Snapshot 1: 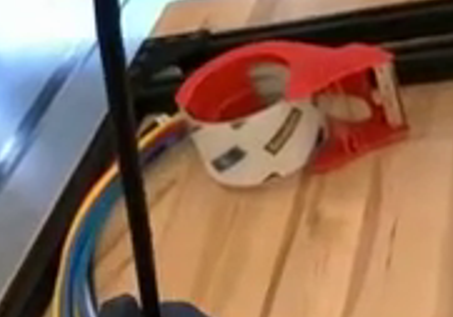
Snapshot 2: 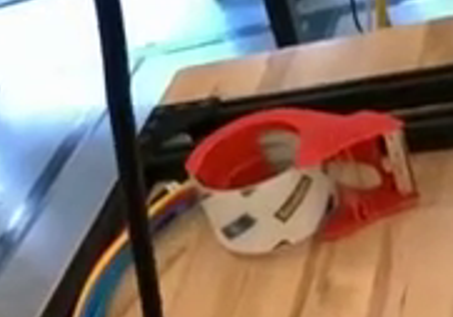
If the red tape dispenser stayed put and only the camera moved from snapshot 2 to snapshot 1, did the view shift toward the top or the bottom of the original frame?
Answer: The bottom.
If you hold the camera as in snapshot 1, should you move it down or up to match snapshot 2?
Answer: Up.
